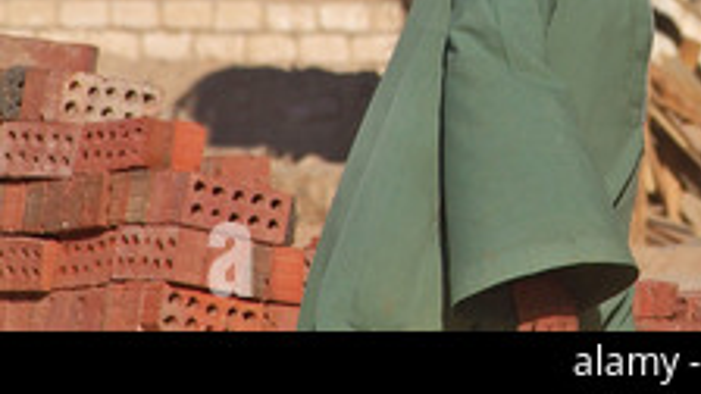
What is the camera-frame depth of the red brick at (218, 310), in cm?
1261.7
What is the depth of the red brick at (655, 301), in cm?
1205.5
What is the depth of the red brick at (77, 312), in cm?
1275.0
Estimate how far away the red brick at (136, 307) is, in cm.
1253.9
